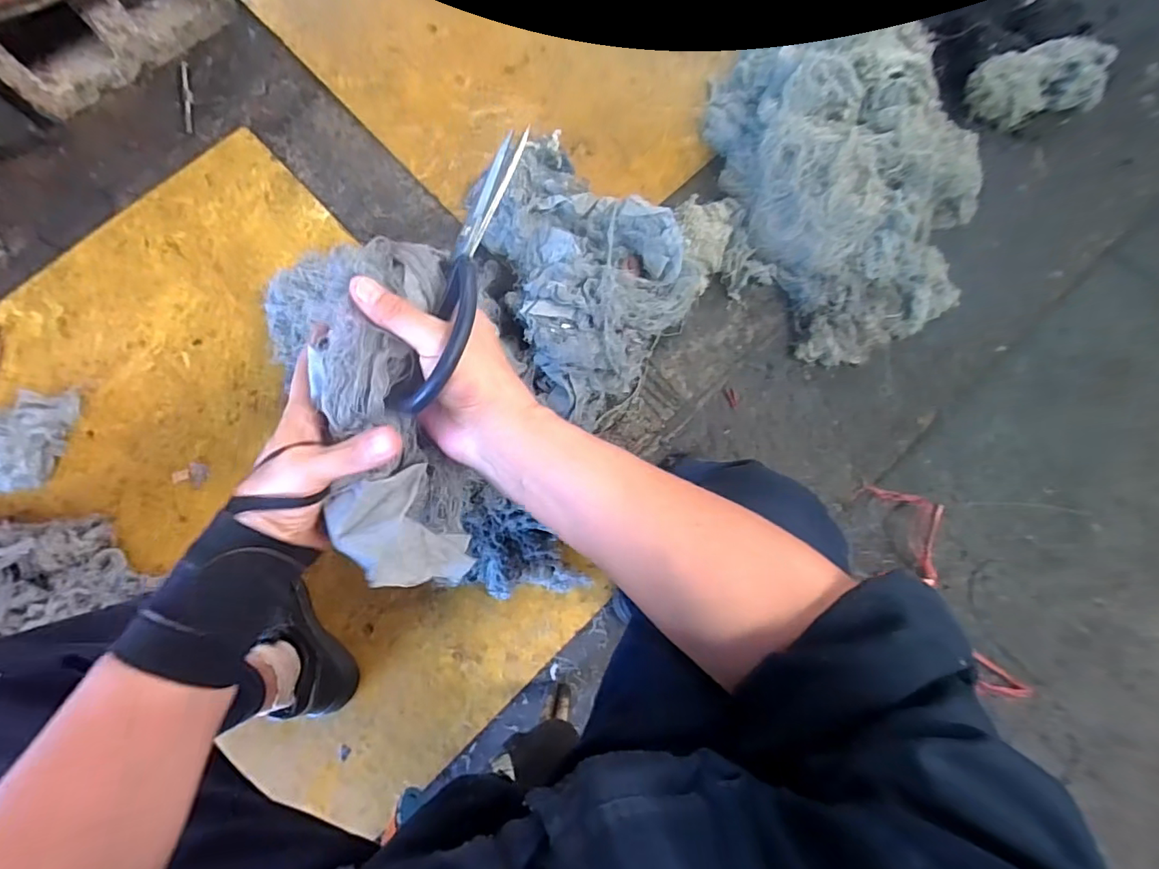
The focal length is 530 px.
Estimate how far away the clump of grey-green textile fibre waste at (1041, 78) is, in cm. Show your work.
Endpoints: (964, 101), (1116, 58)
Physical size ≈ 30.8 cm
Size in pixels = sqrt((1116 - 964)^2 + (101 - 58)^2) = 158 px
Distance from the camera = focal length * physical size / size in pixels = 530 * 30.8 / 158 = 103.3 cm
